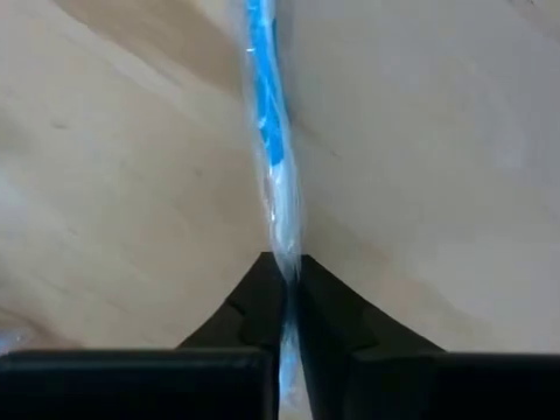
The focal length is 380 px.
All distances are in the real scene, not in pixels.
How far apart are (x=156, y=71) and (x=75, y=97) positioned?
2.4 centimetres

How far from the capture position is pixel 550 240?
0.426ft

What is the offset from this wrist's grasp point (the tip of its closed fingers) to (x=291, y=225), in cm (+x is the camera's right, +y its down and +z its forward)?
(0.1, -1.5, 0.4)

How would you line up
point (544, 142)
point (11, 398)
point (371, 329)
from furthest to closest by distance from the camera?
point (544, 142), point (371, 329), point (11, 398)

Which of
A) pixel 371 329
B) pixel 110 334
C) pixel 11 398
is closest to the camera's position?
pixel 11 398

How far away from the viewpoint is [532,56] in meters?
0.127

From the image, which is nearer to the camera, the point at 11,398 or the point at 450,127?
the point at 11,398

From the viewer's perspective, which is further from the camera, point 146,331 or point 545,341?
point 545,341

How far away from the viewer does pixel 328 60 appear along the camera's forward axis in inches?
4.54

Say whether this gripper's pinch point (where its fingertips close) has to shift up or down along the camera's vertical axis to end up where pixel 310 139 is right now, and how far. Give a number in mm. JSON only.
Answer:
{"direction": "up", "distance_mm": 41}

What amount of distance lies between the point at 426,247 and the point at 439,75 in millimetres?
54

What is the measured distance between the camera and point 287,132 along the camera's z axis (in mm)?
112

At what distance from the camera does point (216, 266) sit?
4.37 inches

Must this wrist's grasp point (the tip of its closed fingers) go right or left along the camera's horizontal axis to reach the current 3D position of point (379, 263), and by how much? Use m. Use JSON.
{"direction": "right", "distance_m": 0.029}

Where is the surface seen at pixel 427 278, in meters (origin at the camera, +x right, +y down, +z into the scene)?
(0.046, 0.022, 0.123)

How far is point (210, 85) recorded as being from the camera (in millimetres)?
109

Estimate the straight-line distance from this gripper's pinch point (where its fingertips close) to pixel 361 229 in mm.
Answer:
28

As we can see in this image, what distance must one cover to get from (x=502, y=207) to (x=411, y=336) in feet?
0.270

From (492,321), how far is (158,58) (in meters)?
0.133

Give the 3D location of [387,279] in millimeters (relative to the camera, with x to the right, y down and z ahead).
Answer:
(33, 22, 120)

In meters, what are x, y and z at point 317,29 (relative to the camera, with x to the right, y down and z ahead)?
(0.011, -0.054, 0.115)

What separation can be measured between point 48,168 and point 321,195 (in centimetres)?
7.9

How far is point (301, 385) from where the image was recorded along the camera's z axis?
115mm

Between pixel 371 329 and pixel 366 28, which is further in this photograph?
pixel 366 28

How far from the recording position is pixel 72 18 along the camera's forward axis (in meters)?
0.102

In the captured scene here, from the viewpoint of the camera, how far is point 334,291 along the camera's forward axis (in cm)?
8.2
